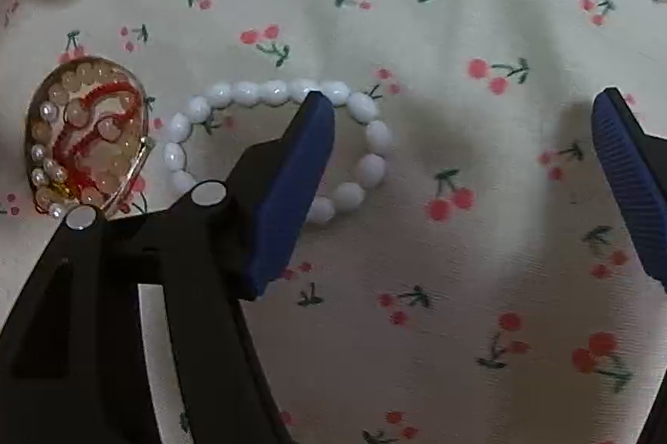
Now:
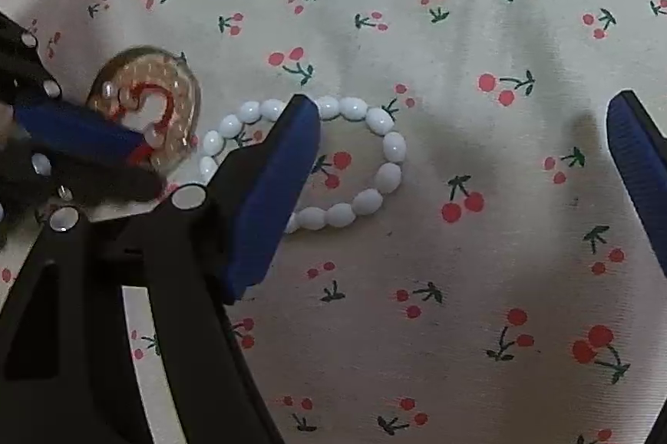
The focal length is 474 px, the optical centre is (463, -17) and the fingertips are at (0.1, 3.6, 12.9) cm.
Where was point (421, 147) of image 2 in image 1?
[407, 137]
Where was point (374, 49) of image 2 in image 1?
[356, 29]
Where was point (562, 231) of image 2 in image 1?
[560, 230]
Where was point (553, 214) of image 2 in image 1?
[549, 212]
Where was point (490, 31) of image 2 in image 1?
[481, 14]
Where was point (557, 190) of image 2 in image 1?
[554, 186]
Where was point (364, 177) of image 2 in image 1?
[345, 169]
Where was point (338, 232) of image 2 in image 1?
[317, 230]
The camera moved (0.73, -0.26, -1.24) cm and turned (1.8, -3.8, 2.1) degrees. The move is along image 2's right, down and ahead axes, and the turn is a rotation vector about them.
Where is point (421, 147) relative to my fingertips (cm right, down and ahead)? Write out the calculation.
Same point in image 1: (407, 137)
Lens distortion: small
With the camera's turn undone = (407, 137) rotated by (-1.8, 3.8, -2.1) degrees = (444, 154)
Shift in x = 444 - 421 = 23 px
Pixels from centre = 444 - 463 = -19 px
Depth = (focal length · move right - pixels from centre · move ahead) / shift = (474 · 0.73 - (-19) · (-1.24)) / 23 = (346.02 - 23.56) / 23 = 322.46 / 23 = 14.0 cm
Right of the camera ≈ -1.3 cm
Down from the camera ≈ 5.1 cm
Offset = (right, down, depth) - fingertips = (-1.3, 5.1, 14.0) - (0.1, 3.6, 12.9) = (-1.4, 1.5, 1.1) cm
If I closed now, would that point be between the fingertips? maybe
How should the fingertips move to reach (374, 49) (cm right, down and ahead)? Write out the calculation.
Same point in image 1: (356, 29)
Lens distortion: small
With the camera's turn undone = (356, 29) rotated by (-1.8, 3.8, -2.1) degrees = (390, 47)
Shift in x = 390 - 374 = 16 px
Pixels from centre = 390 - 463 = -73 px
Depth = (focal length · move right - pixels from centre · move ahead) / shift = (474 · 0.73 - (-73) · (-1.24)) / 16 = (346.02 - 90.52) / 16 = 255.5 / 16 = 16.0 cm
Right of the camera = (x - centre x) · depth / focal length = (374 - 463) · 16.0 / 474 = -3.0 cm
Down from the camera = (y - centre y) · depth / focal length = (49 - (-17)) · 16.0 / 474 = 2.2 cm
Offset = (right, down, depth) - fingertips = (-3.0, 2.2, 16.0) - (0.1, 3.6, 12.9) = (-3.1, -1.4, 3.1) cm
If I closed now, would that point be between the fingertips? no
